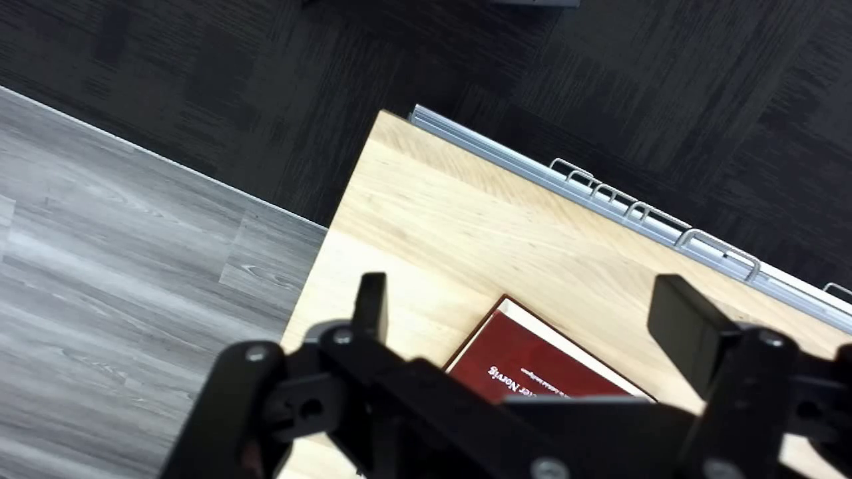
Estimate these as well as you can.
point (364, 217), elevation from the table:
0 cm
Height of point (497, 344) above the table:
3 cm
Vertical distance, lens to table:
42 cm
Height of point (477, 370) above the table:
4 cm
